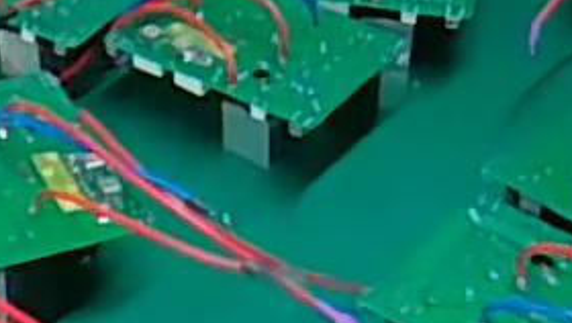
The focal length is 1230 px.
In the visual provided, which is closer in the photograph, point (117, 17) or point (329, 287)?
point (329, 287)

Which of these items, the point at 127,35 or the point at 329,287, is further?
the point at 127,35

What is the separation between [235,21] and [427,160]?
0.151 m

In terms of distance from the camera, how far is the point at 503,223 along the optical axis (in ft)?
2.094

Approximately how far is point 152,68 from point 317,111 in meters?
0.112

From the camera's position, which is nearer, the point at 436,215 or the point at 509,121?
the point at 436,215

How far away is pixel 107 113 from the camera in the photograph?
2.617 feet

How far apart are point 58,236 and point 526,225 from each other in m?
0.237

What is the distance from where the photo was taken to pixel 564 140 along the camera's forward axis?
704mm

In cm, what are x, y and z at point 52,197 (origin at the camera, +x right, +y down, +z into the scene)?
(-12.2, 1.9, 63.3)

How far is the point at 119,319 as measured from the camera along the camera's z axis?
0.620 metres

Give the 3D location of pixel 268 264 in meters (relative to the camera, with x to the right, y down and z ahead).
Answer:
(-0.009, 0.052, 0.623)

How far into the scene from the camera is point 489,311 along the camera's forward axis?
582mm

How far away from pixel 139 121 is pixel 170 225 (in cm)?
17.0

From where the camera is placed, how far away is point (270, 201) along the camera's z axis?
71.5 centimetres

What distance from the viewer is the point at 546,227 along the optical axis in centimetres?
63.6

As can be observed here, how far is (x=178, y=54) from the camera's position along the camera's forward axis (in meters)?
0.745

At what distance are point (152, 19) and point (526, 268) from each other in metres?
0.290

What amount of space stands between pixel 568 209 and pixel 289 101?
6.54 inches

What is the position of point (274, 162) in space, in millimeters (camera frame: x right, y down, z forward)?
(-7, 1, 747)

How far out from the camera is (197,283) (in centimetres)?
62.2
